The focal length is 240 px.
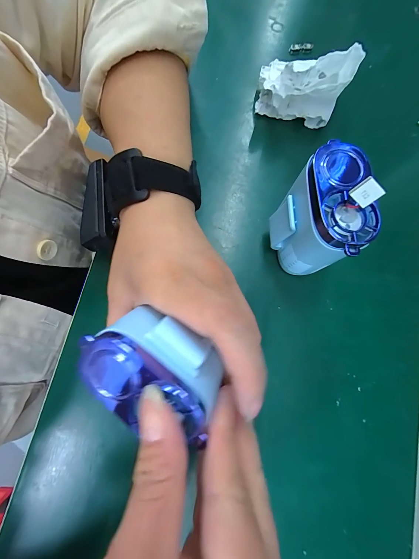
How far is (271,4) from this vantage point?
0.904 feet

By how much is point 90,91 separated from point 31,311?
0.170 metres

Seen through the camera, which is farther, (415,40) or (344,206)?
(415,40)

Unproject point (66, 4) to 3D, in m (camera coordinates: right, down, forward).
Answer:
(-0.100, -0.193, 0.170)

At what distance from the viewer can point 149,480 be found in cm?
9.0

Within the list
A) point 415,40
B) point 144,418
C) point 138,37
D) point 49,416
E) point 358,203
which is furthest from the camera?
point 415,40

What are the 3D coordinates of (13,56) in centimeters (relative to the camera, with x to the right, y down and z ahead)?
(-12.0, -13.6, 14.7)

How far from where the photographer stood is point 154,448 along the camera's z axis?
3.77 inches

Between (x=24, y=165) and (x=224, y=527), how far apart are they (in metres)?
0.208

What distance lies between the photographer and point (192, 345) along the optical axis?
117 millimetres

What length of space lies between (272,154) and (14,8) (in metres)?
0.212

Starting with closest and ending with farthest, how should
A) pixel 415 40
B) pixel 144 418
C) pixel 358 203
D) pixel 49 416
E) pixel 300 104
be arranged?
pixel 144 418 → pixel 358 203 → pixel 49 416 → pixel 300 104 → pixel 415 40

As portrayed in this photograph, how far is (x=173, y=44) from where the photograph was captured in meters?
0.178

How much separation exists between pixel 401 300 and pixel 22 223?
0.997 feet

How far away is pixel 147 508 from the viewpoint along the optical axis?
85mm

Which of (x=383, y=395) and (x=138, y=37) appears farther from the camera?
(x=383, y=395)

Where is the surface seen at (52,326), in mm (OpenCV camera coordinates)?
(-121, 36, 187)

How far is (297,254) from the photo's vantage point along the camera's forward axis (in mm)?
178

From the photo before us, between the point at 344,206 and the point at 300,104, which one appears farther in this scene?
the point at 300,104

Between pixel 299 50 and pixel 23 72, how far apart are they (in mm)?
266

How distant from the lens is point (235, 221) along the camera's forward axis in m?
0.225

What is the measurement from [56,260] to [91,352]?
11.5 centimetres

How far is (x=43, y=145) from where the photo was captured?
0.151 meters
